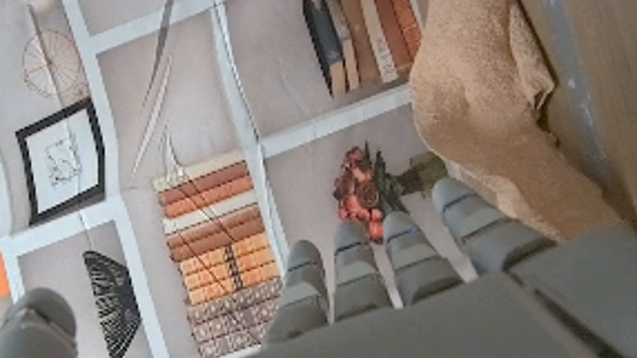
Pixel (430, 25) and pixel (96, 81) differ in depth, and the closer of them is pixel (430, 25).
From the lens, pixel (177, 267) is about 20.2 inches away.
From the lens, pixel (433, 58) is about 11.7 inches away.
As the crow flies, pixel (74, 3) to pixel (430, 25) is 16.3 inches.
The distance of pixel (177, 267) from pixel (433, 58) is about 13.4 inches.
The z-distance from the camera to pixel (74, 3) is 20.8 inches.
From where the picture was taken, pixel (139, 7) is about 21.0 inches away.
